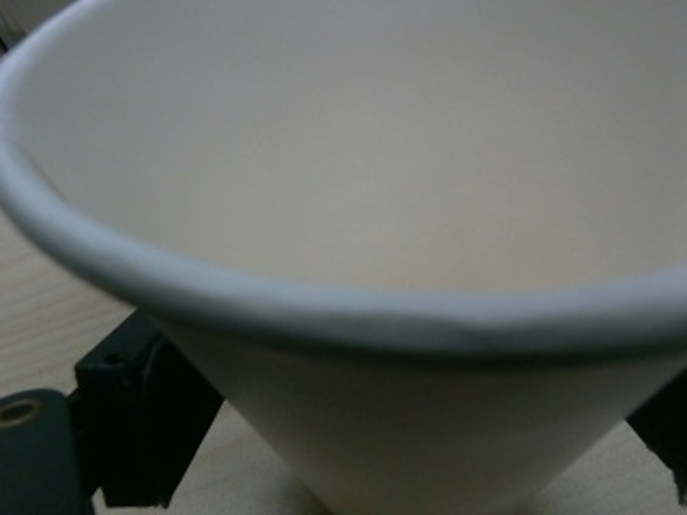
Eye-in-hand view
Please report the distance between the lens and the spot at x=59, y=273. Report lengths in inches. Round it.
7in
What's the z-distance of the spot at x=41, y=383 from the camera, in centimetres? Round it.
15cm
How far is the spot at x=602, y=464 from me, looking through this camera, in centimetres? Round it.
12cm
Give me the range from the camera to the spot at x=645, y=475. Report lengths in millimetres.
114mm
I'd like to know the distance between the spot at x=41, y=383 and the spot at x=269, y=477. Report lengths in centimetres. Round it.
8cm
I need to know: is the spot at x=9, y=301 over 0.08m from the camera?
yes
